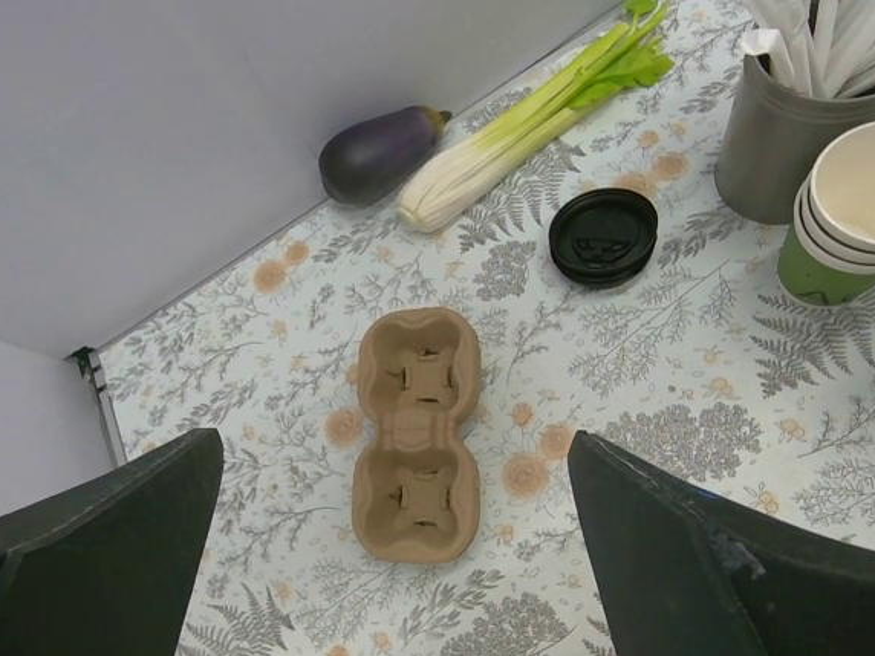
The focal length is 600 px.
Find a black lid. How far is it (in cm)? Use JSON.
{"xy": [605, 233], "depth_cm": 53.9}
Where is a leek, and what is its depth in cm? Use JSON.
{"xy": [624, 60], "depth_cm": 58.8}
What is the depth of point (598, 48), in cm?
59.0
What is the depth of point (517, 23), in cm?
60.7
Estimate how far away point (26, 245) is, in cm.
58.0
